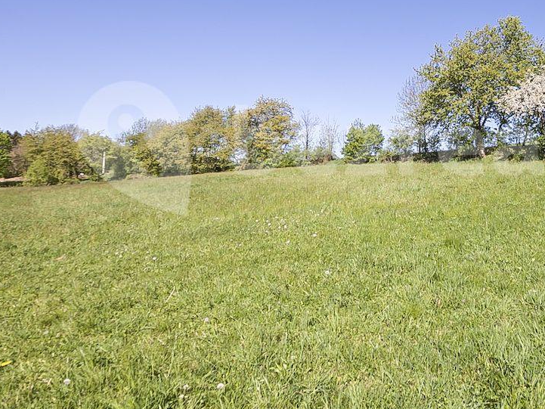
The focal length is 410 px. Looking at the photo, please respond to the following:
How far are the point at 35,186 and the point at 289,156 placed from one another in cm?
3263

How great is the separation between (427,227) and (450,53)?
118 feet

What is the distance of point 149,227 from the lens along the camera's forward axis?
58.7 ft

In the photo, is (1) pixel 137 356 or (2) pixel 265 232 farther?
(2) pixel 265 232

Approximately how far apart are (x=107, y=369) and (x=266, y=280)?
126 inches

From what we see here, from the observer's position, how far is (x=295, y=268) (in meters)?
9.35

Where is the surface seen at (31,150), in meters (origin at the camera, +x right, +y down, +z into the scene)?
(-37.70, -10.84, 91.09)

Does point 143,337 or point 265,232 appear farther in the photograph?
point 265,232

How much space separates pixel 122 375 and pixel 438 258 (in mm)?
5570

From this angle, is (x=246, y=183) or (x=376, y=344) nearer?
(x=376, y=344)

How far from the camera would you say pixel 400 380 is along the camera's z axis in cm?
451

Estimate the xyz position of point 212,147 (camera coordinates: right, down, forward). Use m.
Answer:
(-8.14, -11.00, 81.82)

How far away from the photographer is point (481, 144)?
40.5 meters

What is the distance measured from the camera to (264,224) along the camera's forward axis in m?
15.0

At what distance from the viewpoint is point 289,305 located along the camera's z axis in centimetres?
744

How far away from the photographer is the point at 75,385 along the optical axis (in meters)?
6.16

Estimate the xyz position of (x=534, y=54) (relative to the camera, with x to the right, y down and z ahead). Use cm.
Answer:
(2797, -1607, 3646)

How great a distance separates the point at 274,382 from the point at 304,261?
15.6 feet

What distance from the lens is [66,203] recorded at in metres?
31.6

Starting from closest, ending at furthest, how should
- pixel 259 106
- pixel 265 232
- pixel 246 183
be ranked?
1. pixel 265 232
2. pixel 246 183
3. pixel 259 106

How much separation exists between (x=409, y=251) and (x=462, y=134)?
39888 mm

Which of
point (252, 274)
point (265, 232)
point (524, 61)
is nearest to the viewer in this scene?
point (252, 274)

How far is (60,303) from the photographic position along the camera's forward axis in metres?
9.95
